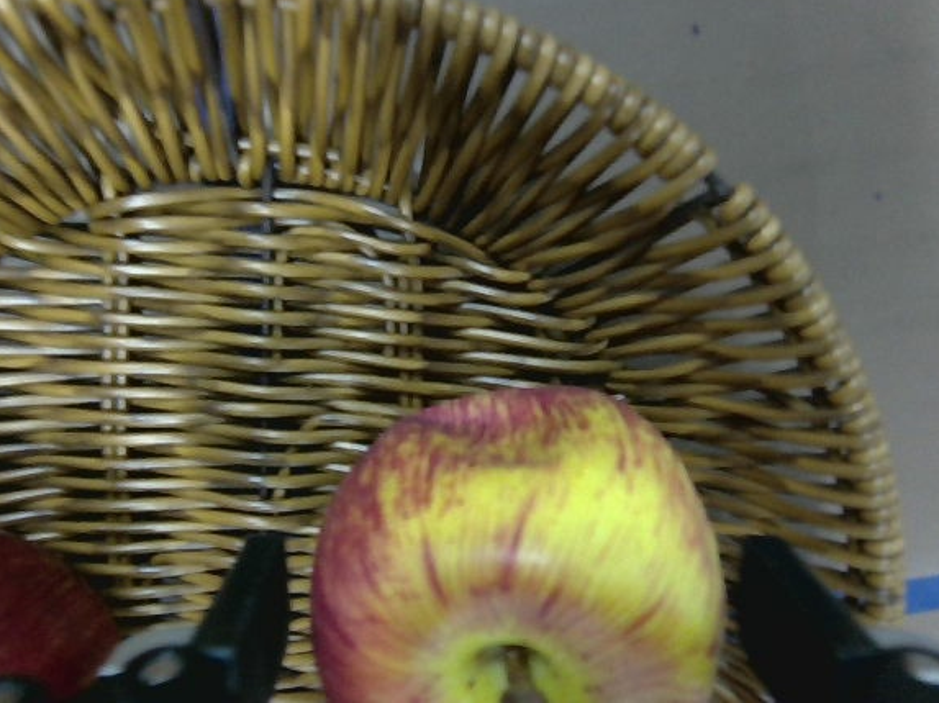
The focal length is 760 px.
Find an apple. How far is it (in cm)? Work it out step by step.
Location: (517, 551)
Edge pixels: (318, 544), (715, 544)
Span in pixels = 715 - 318 = 397 px
Real span ≈ 5.9 cm
Depth = focal length * real span / span in pixels = 760 * 5.9 / 397 = 11.3 cm
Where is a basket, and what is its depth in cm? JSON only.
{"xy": [246, 207], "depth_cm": 15.2}
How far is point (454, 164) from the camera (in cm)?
14.2
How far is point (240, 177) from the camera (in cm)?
15.1
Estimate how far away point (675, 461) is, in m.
0.117
